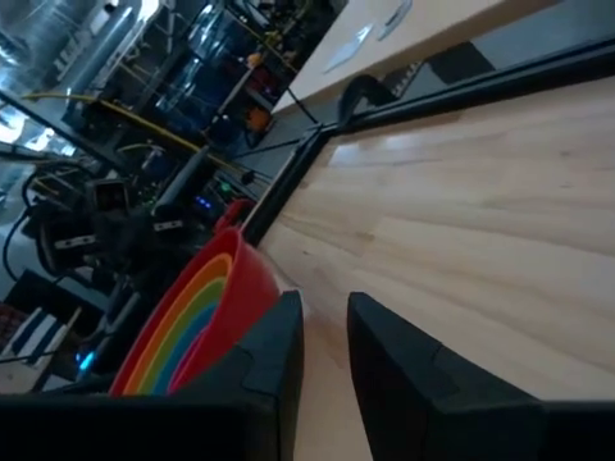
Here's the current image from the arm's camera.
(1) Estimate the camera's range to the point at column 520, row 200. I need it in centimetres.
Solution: 29.3 cm
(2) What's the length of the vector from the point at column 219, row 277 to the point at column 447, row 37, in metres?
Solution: 0.383 m
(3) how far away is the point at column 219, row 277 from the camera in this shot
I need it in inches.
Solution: 18.1 in
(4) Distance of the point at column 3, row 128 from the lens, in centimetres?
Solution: 388.3 cm
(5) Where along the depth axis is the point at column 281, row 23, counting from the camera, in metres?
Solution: 3.914 m
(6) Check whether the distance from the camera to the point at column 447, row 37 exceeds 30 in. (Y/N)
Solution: N
